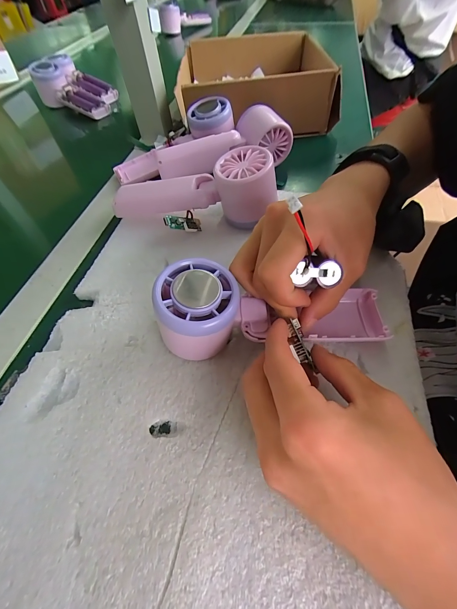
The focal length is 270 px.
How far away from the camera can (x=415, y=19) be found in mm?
882

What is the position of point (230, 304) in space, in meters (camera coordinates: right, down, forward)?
(0.001, 0.000, 0.173)

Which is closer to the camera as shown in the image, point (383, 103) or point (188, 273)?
point (188, 273)

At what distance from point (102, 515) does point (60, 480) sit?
0.034 metres

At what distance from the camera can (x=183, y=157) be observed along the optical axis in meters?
0.321

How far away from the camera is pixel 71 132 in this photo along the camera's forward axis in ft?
1.825

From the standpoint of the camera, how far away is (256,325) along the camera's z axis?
0.630 ft

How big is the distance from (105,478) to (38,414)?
0.225 feet

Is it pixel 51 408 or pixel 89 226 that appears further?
pixel 89 226

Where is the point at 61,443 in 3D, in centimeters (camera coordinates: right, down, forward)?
(-10.7, 8.9, 17.6)

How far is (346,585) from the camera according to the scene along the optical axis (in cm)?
13.5

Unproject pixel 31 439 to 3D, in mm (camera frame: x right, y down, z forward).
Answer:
(-128, 87, 178)

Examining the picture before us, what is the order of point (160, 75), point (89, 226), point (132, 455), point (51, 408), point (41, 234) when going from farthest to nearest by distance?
1. point (41, 234)
2. point (160, 75)
3. point (89, 226)
4. point (51, 408)
5. point (132, 455)

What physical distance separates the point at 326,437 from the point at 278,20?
1167mm

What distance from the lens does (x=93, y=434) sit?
179 millimetres

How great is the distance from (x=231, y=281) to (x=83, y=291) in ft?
0.484

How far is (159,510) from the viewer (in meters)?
0.153

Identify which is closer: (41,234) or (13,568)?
(13,568)

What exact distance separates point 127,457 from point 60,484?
4.0cm

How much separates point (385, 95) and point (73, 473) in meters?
1.402

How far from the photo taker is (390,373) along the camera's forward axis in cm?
19.3

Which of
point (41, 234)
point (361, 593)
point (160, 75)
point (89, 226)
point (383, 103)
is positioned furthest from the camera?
point (383, 103)

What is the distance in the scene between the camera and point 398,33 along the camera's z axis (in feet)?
3.039
